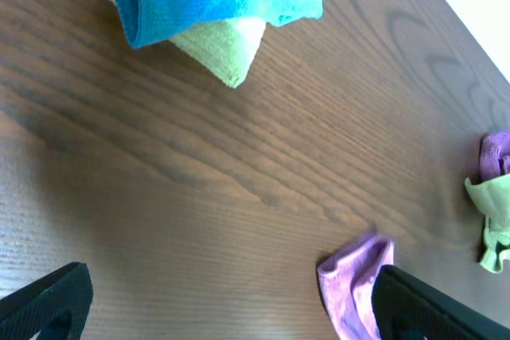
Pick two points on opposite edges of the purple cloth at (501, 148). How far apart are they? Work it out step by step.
Real size ≈ 6.7 cm
Edge pixels: (497, 133), (509, 172)
Apparent size = √((509 − 497)² + (172 − 133)²) = 41 px
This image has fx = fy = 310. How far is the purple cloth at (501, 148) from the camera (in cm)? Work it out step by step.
Distance = focal length × real size / apparent size = 310 × 6.7 / 41 = 50.7 cm
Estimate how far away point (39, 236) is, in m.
0.171
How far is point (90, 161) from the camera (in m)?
0.184
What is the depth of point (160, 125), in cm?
20.8
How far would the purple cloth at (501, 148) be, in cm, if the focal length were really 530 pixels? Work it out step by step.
Distance = focal length × real size / apparent size = 530 × 6.7 / 41 = 86.6 cm
